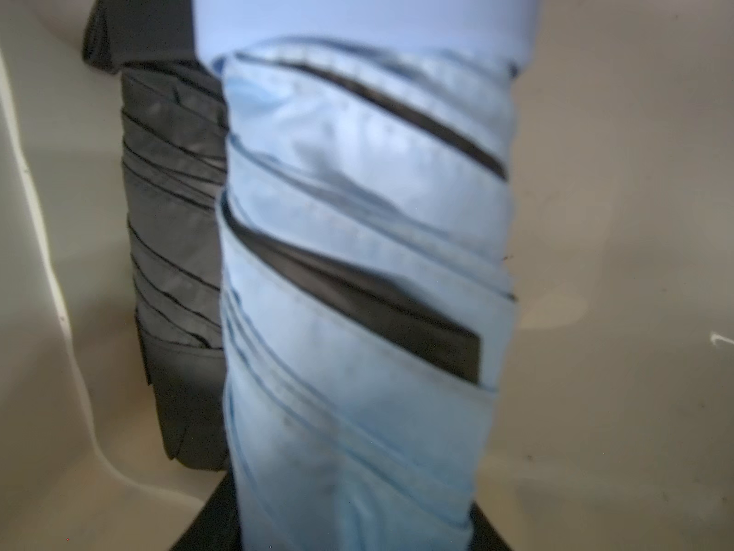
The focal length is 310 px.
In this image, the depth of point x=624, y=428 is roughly 133 mm.
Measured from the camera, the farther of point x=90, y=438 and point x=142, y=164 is point x=90, y=438.
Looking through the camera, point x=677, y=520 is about 141 mm away.
